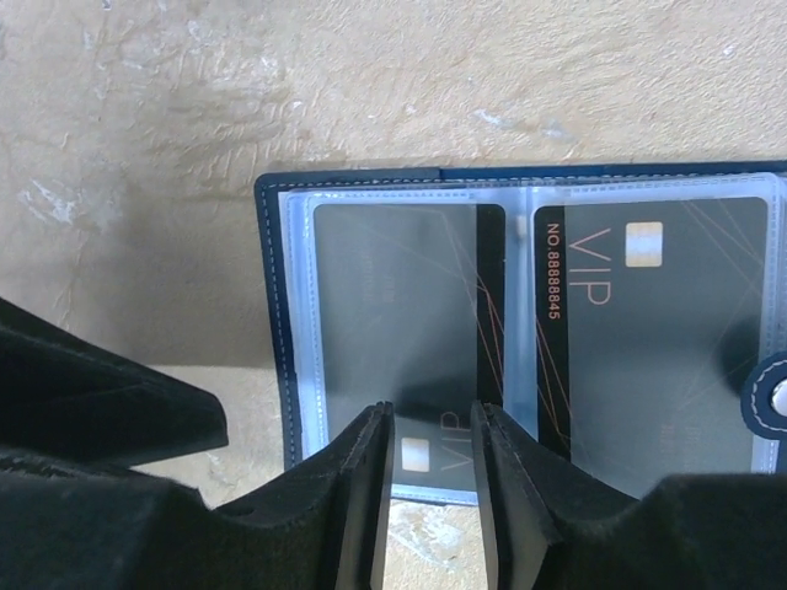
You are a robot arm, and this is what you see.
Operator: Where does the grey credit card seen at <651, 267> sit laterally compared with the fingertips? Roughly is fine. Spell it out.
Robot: two inches right
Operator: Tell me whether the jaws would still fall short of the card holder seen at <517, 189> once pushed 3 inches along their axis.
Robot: nope
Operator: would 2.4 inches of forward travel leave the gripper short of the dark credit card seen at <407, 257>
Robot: nope
